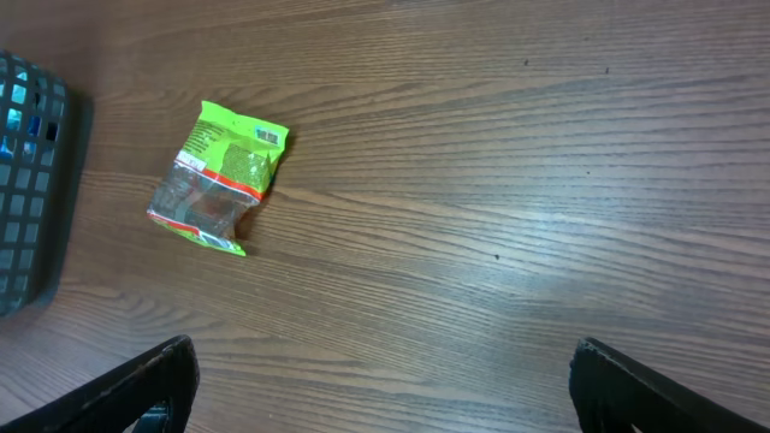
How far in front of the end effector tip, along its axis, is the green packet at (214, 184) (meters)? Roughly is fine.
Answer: 0.34 m.
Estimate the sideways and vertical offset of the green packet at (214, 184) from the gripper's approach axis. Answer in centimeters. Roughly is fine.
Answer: 19 cm to the left, then 8 cm down.
